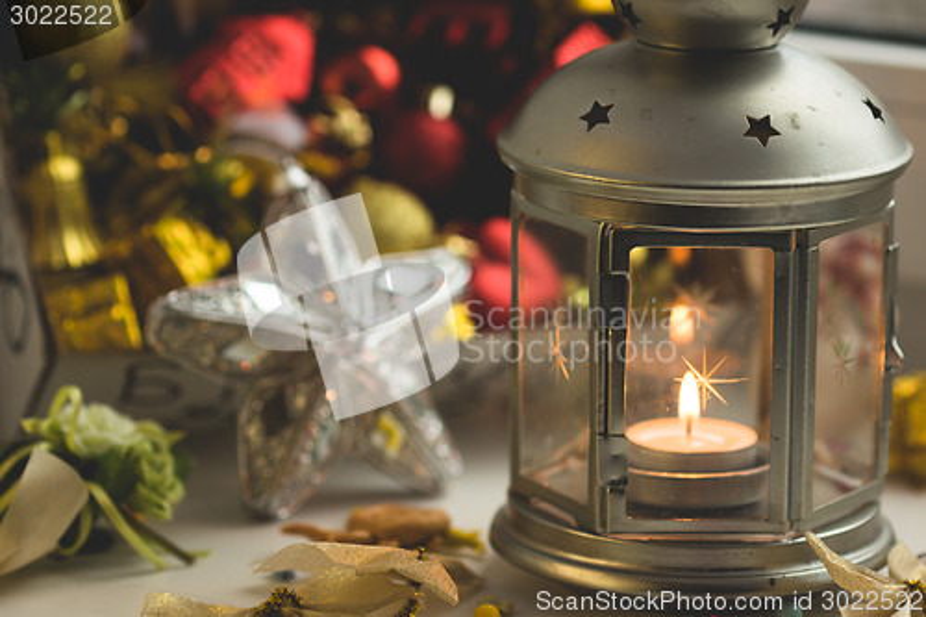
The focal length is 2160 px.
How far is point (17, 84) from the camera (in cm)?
71.3
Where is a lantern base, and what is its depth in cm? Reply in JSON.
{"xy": [684, 554], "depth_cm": 58.2}
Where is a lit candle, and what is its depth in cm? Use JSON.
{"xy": [691, 440], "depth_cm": 60.5}
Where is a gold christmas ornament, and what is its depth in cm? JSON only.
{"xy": [60, 212], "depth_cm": 72.7}
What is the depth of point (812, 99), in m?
0.565
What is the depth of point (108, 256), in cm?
70.7
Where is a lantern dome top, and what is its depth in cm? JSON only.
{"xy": [706, 126], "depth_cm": 55.5}
